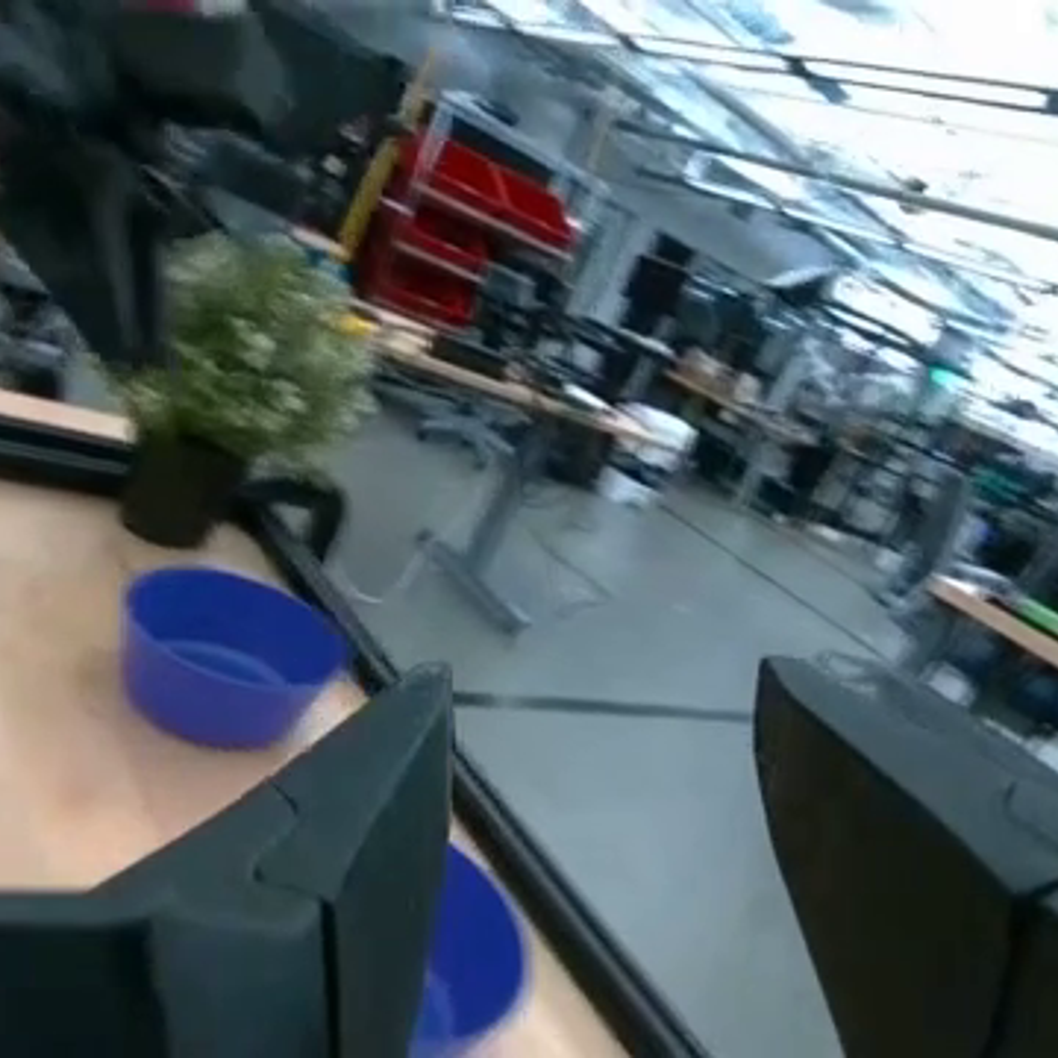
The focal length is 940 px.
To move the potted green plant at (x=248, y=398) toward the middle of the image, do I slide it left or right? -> right
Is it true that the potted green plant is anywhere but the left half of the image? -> no
